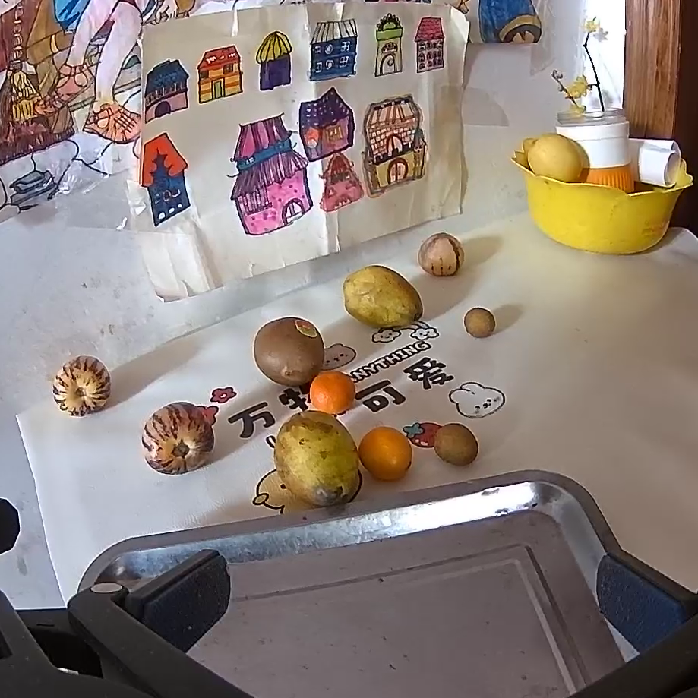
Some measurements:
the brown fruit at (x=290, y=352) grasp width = 0.057 m
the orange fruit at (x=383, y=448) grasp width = 0.035 m
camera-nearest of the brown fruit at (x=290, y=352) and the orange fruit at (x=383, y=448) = the orange fruit
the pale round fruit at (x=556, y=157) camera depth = 0.528 m
